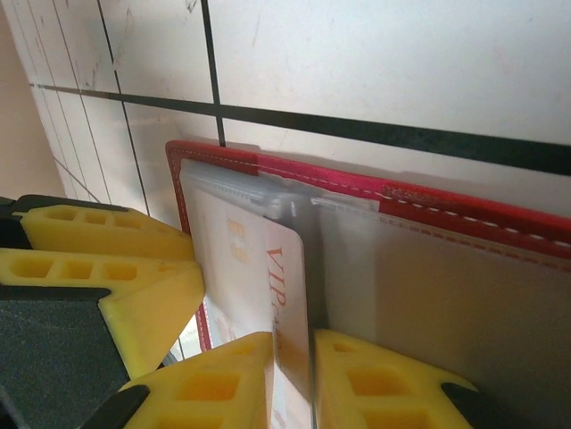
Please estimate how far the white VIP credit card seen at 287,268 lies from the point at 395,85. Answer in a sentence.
The white VIP credit card seen at 287,268 and the point at 395,85 are 43 mm apart.
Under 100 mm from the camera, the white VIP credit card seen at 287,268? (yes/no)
yes
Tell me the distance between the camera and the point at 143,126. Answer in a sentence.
The distance from the camera to the point at 143,126 is 167 mm.
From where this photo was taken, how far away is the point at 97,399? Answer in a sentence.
From the viewpoint of this photo, the point at 97,399 is 106 mm away.
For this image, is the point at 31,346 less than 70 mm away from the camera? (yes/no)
no
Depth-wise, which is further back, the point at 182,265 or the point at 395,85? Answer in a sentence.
Seen from the camera, of the point at 182,265 and the point at 395,85 the further one is the point at 182,265.
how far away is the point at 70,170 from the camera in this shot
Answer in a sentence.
From the viewpoint of this photo, the point at 70,170 is 413 mm away.
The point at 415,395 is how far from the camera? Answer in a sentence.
The camera sees the point at 415,395 at a depth of 60 mm.
